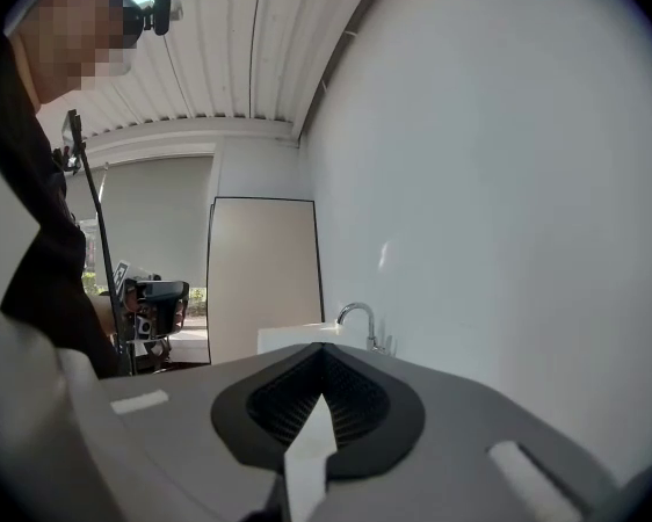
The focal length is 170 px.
Distance of the surface at (454, 291) relative to the surface at (462, 241)? (Unit: metres) Format: JSON Answer: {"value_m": 0.13}
Distance of the surface at (267, 302) relative to the surface at (274, 309)? (Unit: metres) Format: JSON Answer: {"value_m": 0.08}
Distance of the surface at (415, 121) relative to the surface at (232, 210)? (Unit: metres) Format: JSON Answer: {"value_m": 1.44}
Need the closer of the surface at (462, 241) and the surface at (415, 121) to the camera. Format: JSON Answer: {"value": "surface at (462, 241)"}
distance from camera to the surface at (232, 210)? (Unit: metres) Format: JSON Answer: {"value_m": 1.38}
Find the distance between the surface at (326, 196) and the camera. (Unit: metres) Format: JSON Answer: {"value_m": 1.31}
I want to know how far the surface at (454, 291) is from the camera. (Unit: metres) Format: JSON Answer: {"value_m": 0.40}
